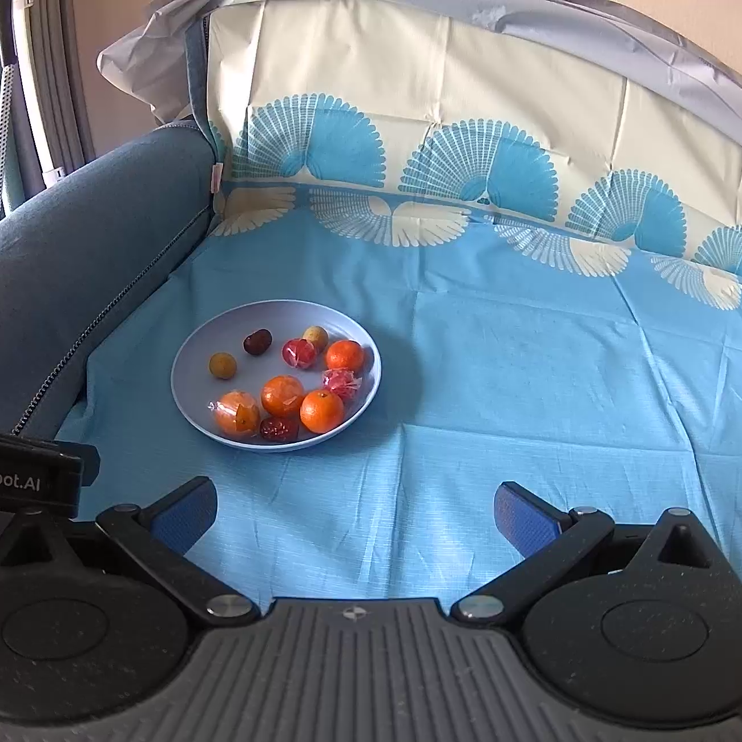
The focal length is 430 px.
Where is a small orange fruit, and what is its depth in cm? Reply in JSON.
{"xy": [323, 408], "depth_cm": 35.1}
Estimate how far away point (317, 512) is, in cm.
31.2
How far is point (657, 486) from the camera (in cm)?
32.2
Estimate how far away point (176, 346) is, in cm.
43.4
